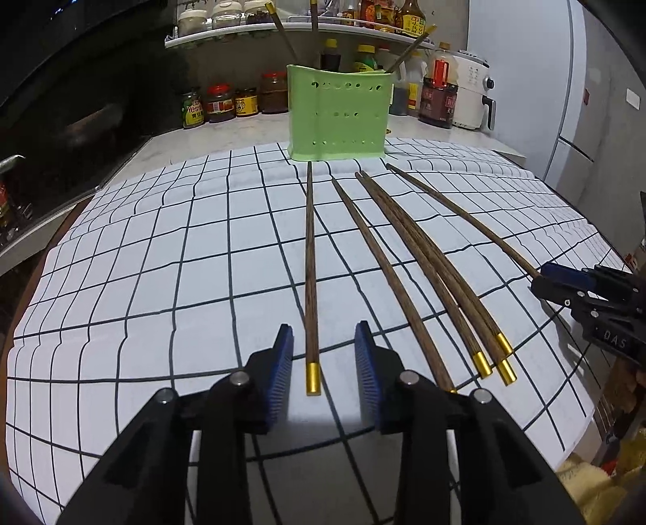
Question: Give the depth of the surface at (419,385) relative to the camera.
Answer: 7.1 centimeters

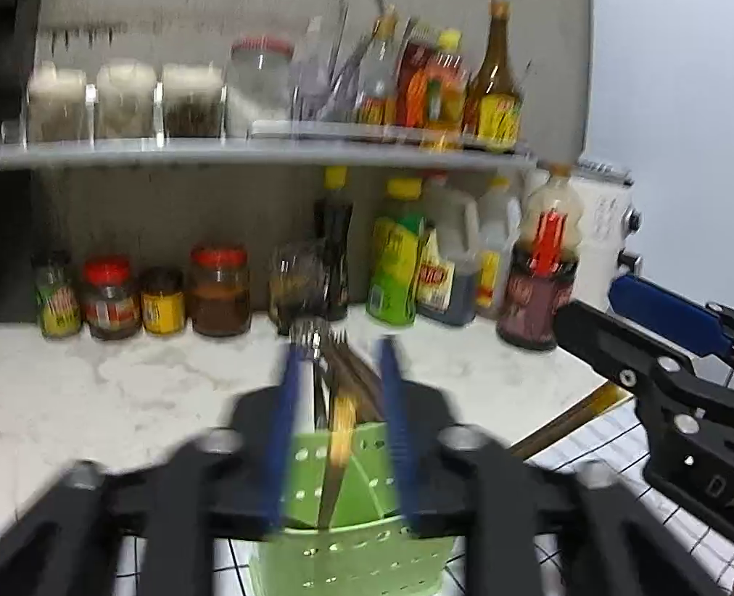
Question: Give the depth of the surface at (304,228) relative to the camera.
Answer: 69.9 centimeters

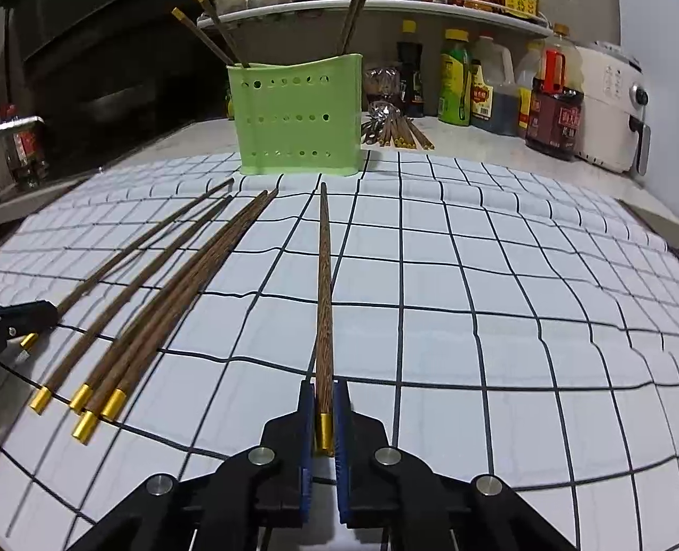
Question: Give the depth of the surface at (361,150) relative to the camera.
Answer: 42.7 centimeters

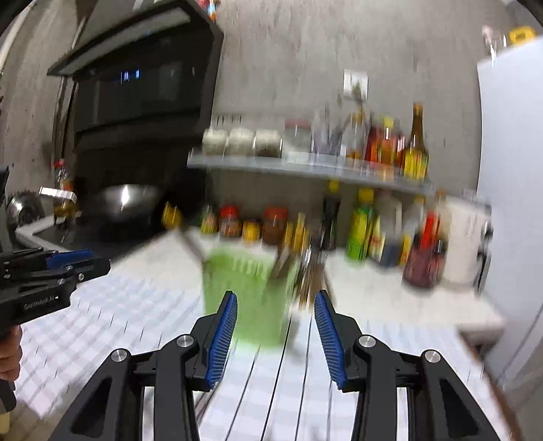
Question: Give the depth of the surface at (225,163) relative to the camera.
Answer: 67.9 centimeters

